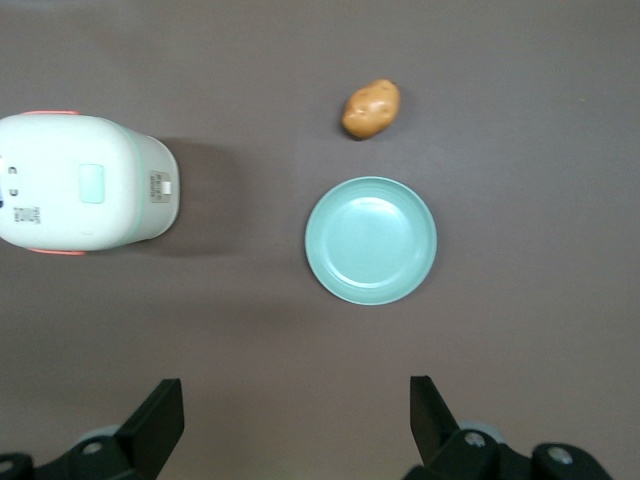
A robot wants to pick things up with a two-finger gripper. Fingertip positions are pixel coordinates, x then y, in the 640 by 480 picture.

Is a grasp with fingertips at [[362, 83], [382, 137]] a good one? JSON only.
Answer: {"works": true}

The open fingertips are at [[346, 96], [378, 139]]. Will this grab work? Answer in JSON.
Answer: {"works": true}

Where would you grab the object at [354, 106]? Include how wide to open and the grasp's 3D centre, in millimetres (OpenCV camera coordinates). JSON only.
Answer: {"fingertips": [[355, 86], [386, 136]], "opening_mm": 87, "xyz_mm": [70, -193, 574]}

